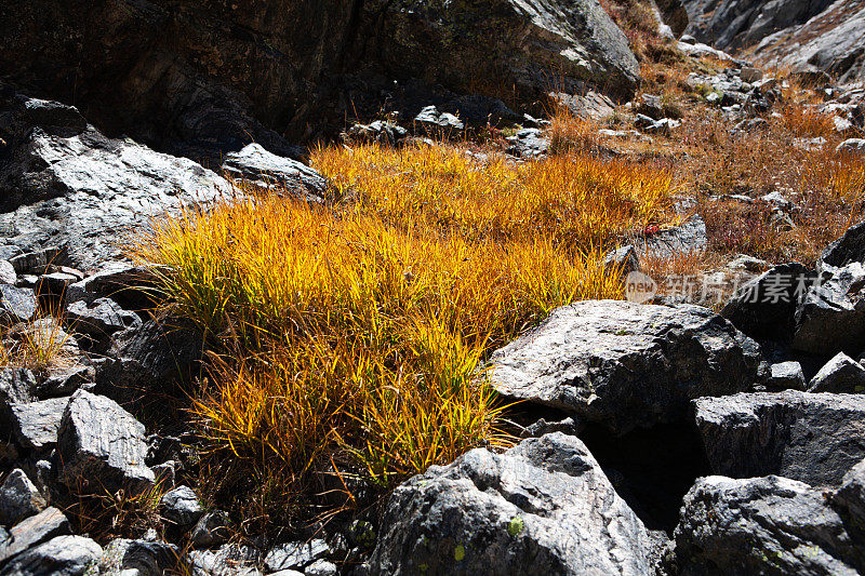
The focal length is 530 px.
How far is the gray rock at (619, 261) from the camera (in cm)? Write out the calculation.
Endpoints: (603, 261), (639, 261)
Physical span ≈ 31.6 cm
Span in pixels = 639 − 603 = 36 px
Distance = focal length × physical span ÷ span in pixels = 530 × 31.6 ÷ 36 = 465.2 cm
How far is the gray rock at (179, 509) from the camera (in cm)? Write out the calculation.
Endpoints: (160, 509), (203, 509)
Physical span ≈ 20.9 cm
Span in pixels = 203 − 160 = 43 px
Distance = focal length × physical span ÷ span in pixels = 530 × 20.9 ÷ 43 = 257.6 cm
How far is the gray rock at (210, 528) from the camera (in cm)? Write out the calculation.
Endpoints: (191, 532), (228, 532)
Physical span ≈ 17.5 cm
Span in pixels = 228 − 191 = 37 px
Distance = focal length × physical span ÷ span in pixels = 530 × 17.5 ÷ 37 = 250.7 cm
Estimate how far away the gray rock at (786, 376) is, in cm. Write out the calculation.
Endpoints: (767, 383), (806, 383)
Physical span ≈ 24.9 cm
Span in pixels = 806 − 767 = 39 px
Distance = focal length × physical span ÷ span in pixels = 530 × 24.9 ÷ 39 = 338.4 cm
